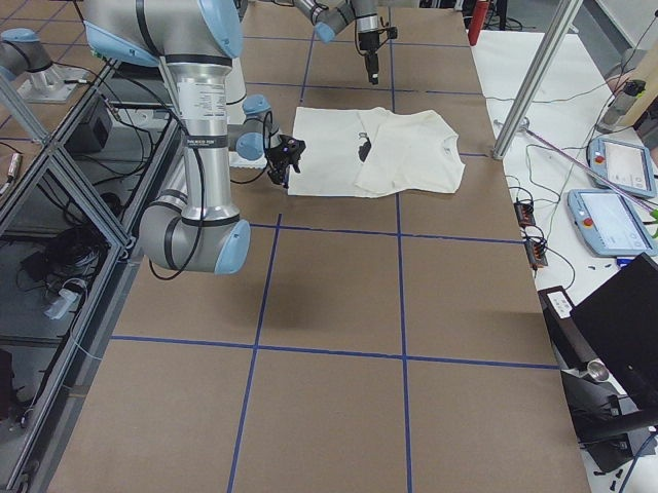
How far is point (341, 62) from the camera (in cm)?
183.8
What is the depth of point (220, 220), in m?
0.739
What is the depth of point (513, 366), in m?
0.995
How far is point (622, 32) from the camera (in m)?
3.437
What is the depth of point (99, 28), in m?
0.631
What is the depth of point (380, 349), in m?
1.018
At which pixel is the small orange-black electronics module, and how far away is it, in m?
(524, 213), 1.382 m
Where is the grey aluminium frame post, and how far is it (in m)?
(563, 21), 1.027 m
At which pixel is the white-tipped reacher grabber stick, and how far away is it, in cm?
(525, 124), 169.6 cm
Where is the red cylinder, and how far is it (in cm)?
(480, 15), 199.0 cm
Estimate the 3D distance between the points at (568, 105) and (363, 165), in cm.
115.8
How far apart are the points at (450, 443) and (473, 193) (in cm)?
82.0
